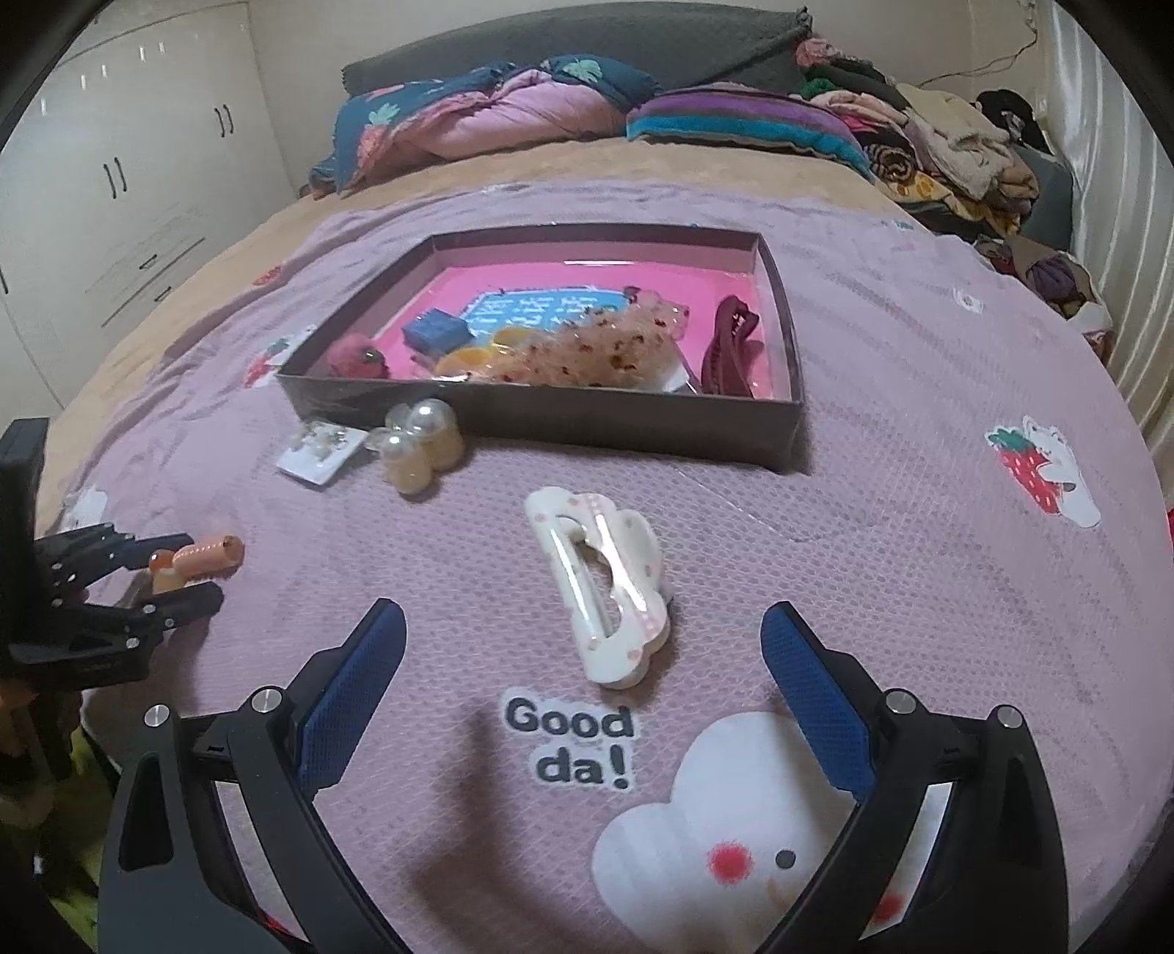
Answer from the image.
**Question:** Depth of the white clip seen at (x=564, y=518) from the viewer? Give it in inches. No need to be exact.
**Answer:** ~6 in.

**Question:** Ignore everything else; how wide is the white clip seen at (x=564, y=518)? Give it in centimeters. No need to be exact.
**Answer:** ~4 cm.

